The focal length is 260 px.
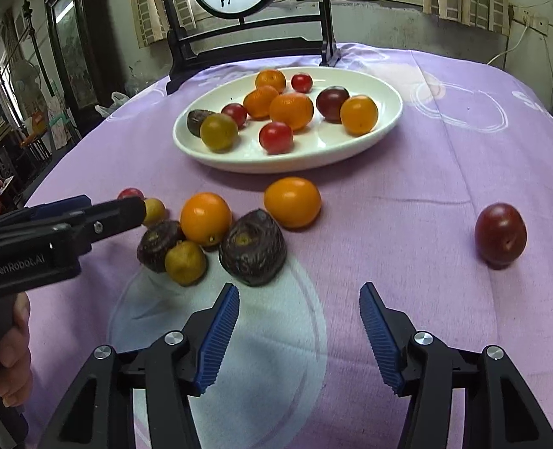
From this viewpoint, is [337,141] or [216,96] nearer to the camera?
[337,141]

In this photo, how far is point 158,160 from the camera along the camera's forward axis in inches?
11.31

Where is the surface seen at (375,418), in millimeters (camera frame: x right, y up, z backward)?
(46, -97, -95)

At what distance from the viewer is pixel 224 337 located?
97 mm

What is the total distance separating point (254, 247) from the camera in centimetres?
15.3

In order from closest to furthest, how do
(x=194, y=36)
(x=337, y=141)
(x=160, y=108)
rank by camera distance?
(x=337, y=141), (x=160, y=108), (x=194, y=36)

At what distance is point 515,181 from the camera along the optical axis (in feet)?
0.540

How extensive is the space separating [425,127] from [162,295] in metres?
0.301

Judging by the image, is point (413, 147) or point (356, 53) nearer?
point (413, 147)

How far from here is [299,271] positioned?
16.1 cm

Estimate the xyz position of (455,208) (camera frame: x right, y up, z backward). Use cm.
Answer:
(13.8, 1.2, -16.7)

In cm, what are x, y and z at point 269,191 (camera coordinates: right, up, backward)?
(-0.5, 2.3, -17.9)

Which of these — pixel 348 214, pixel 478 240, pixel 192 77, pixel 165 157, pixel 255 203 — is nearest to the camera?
pixel 478 240

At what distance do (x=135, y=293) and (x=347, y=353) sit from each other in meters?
0.154

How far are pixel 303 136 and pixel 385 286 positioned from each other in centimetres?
17.1

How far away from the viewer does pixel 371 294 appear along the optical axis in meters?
0.103

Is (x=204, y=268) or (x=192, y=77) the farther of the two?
(x=192, y=77)

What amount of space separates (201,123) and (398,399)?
295mm

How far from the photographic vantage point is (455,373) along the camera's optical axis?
0.187 feet

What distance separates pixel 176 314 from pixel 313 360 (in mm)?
92

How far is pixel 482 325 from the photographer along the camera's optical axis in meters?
0.108

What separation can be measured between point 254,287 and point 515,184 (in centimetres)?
24.8

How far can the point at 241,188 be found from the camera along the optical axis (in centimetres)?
22.2
